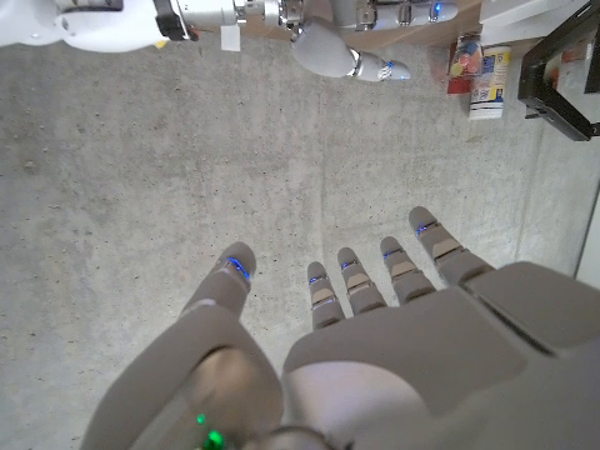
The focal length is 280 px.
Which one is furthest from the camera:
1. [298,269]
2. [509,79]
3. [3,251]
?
[509,79]

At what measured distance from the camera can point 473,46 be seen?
84.8cm

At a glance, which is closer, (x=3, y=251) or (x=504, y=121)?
(x=3, y=251)

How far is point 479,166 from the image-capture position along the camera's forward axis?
1.166m

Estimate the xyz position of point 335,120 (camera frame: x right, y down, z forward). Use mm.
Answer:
(113, -296, 870)

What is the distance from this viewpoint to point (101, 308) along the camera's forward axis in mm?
726

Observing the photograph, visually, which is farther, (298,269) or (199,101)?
(298,269)

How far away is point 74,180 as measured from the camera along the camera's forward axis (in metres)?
0.653

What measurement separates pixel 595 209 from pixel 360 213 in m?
1.803

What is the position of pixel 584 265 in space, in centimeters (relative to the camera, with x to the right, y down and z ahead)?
(188.7, 24.8, 172.1)

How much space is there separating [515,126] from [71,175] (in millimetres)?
1606

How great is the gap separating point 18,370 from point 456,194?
4.860ft

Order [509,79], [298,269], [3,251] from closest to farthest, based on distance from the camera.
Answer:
[3,251]
[298,269]
[509,79]

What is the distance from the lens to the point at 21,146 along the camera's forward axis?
0.609 m

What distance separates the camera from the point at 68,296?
2.276 ft

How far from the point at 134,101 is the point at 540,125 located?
165.3 cm

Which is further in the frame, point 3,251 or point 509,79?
point 509,79

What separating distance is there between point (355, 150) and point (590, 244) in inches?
74.80

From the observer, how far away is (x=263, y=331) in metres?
0.920

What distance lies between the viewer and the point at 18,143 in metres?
0.606

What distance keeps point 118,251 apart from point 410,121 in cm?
97.2

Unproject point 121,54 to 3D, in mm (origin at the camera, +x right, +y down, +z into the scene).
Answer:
(-387, -341, 646)

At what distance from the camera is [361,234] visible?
99.3 cm
